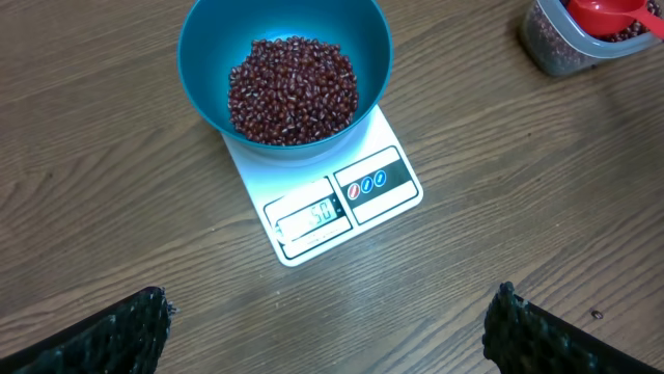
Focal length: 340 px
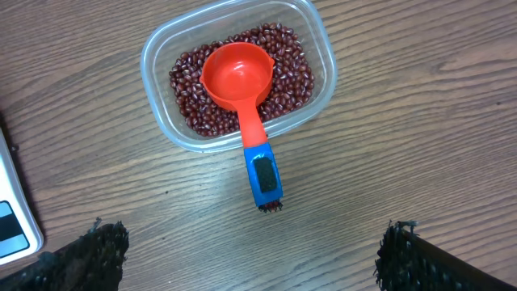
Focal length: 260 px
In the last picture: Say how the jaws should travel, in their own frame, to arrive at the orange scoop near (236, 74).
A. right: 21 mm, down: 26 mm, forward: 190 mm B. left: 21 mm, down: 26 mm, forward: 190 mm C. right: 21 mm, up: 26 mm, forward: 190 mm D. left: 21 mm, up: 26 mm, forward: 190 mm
D
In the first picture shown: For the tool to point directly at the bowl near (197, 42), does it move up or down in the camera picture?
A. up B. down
A
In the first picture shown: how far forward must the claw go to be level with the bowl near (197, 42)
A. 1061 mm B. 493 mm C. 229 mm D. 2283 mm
C
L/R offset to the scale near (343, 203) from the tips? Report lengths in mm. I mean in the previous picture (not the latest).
Right: 9 mm
